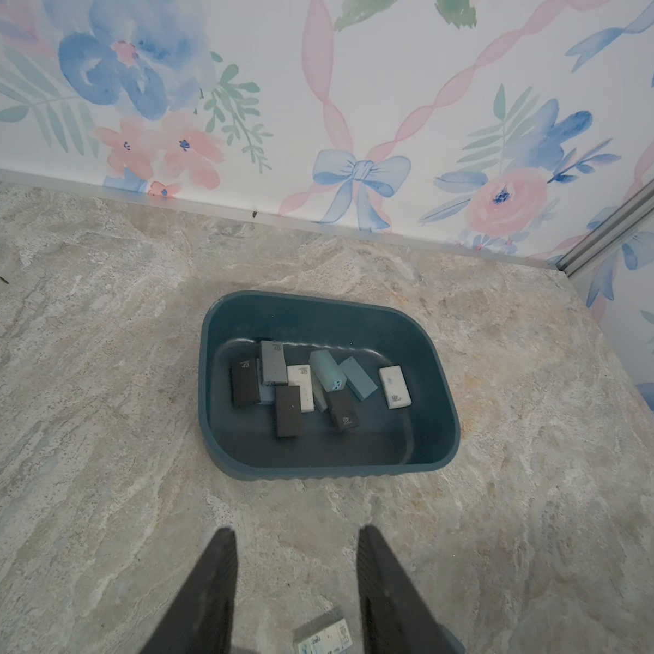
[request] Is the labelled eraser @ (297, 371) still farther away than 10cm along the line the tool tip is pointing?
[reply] Yes.
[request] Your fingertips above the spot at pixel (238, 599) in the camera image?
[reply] Yes.
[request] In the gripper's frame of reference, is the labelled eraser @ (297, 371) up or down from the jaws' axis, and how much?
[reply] 11.8cm down.
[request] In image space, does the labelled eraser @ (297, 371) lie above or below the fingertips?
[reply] Above.
